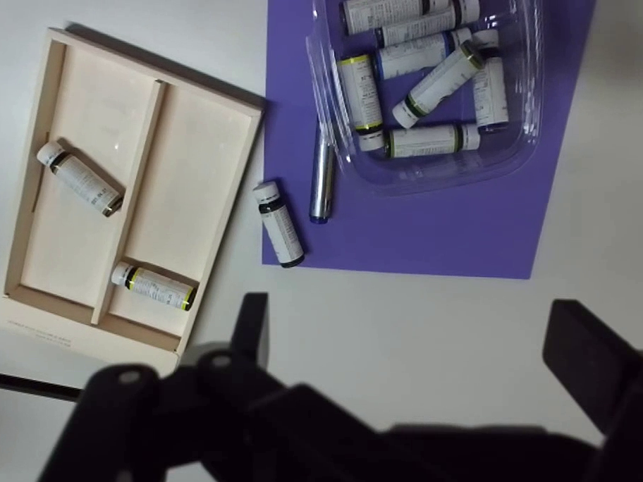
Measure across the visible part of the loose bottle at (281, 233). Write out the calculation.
Physical span ≈ 8.0 cm
Endpoints: (262, 182), (293, 265)
Apparent span = √((293 − 262)² + (265 − 182)²) = 89 px
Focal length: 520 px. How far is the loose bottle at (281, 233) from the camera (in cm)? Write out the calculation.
Depth = focal length × physical span ÷ apparent span = 520 × 8.0 ÷ 89 = 46.7 cm
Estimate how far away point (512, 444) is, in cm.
9.3
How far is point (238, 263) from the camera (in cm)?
50.2
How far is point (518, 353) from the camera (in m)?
0.533
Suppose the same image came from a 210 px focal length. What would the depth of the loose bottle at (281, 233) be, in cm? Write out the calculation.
Depth = focal length × physical span ÷ apparent span = 210 × 8.0 ÷ 89 = 18.9 cm
